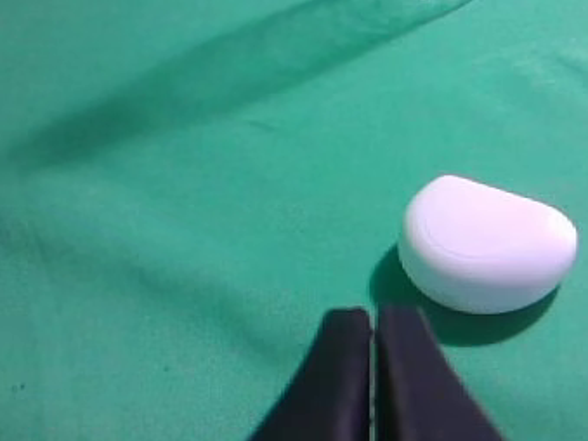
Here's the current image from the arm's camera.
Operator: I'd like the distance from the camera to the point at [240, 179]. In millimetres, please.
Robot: Approx. 364 millimetres
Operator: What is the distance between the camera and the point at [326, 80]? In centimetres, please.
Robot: Approx. 39.3 centimetres
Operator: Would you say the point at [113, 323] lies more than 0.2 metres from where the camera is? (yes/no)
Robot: Yes
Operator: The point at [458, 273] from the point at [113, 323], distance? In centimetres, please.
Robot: Approx. 13.6 centimetres
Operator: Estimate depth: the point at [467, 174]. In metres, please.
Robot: Approx. 0.333 metres
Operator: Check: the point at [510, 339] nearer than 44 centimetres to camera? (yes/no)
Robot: Yes
